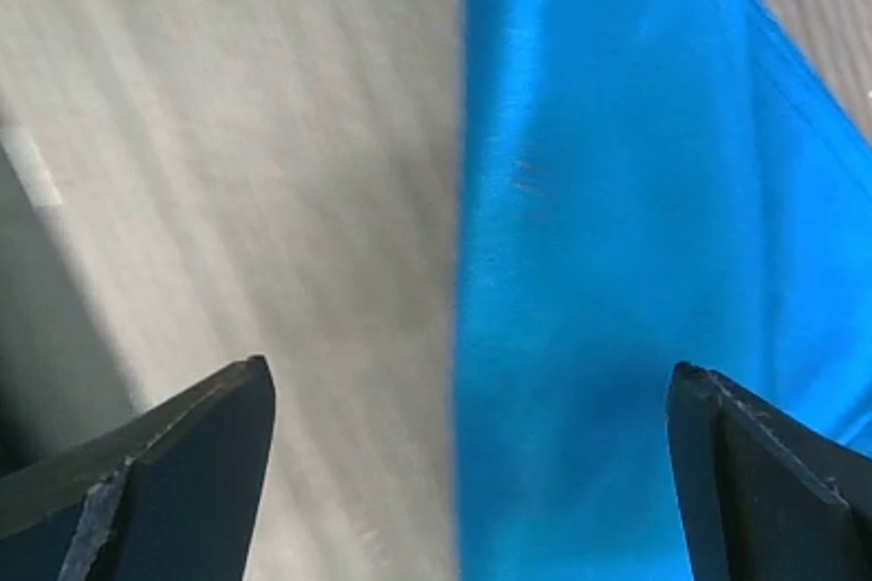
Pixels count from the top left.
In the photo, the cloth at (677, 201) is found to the right of the gripper.
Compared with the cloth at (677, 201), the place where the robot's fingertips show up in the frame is lower.
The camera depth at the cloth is 17 centimetres.
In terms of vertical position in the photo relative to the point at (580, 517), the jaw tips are further up.
